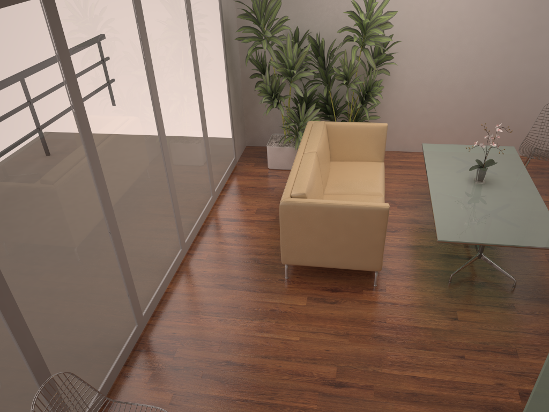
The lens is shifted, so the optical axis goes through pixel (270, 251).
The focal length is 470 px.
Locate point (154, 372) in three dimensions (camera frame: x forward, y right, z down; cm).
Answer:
(345, -85, 88)

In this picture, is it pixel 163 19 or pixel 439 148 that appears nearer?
pixel 163 19

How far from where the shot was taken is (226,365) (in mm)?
3477

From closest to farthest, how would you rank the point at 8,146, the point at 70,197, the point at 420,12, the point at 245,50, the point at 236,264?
the point at 8,146, the point at 70,197, the point at 236,264, the point at 420,12, the point at 245,50

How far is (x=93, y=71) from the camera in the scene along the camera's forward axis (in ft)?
9.32

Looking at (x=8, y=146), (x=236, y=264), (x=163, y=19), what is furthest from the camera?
(x=236, y=264)

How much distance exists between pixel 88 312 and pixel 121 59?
5.50 ft

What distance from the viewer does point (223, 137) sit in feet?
18.2

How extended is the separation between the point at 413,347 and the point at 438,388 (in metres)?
0.38

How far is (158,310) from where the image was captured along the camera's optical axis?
399 cm

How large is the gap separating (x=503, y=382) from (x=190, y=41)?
3.80m

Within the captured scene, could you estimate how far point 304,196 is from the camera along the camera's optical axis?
12.6 feet

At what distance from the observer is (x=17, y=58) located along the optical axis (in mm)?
2230

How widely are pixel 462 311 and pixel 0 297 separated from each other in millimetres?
3243

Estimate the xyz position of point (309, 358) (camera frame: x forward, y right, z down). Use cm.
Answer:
(350, 28, 78)

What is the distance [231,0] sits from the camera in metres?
5.50

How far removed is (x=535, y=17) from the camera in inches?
203

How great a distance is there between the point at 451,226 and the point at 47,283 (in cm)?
297

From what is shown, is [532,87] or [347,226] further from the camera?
[532,87]

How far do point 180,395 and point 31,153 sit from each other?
6.01 ft

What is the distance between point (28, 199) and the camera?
7.78ft

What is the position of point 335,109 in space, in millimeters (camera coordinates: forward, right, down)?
(5794, 795, -1741)

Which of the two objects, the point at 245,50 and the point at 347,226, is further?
the point at 245,50
